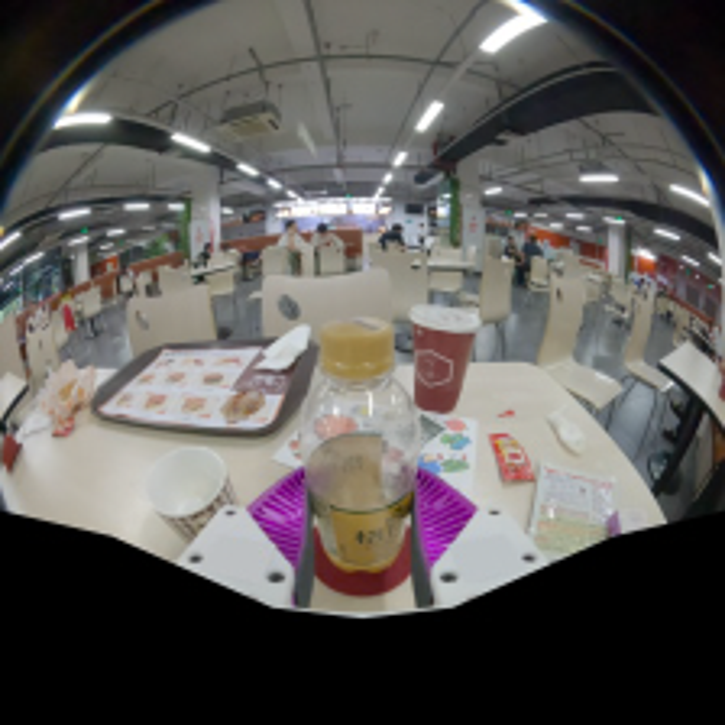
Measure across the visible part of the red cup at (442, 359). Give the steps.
True span: about 6.3 cm
Edge pixels: (415, 359), (467, 359)
Span in the image = 467 - 415 = 52 px
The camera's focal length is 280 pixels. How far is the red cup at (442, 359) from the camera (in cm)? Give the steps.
Distance from the camera = focal length * true span / span in the image = 280 * 6.3 / 52 = 33.9 cm
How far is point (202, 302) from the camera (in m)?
0.69
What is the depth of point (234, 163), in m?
4.23
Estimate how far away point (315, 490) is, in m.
0.11
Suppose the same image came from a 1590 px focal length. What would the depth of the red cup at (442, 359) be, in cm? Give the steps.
Distance from the camera = focal length * true span / span in the image = 1590 * 6.3 / 52 = 192.6 cm
